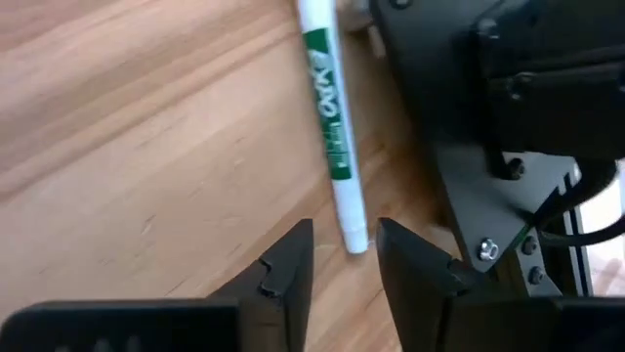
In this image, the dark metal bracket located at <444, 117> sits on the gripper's right.
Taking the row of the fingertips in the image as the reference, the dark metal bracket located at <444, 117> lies above it.
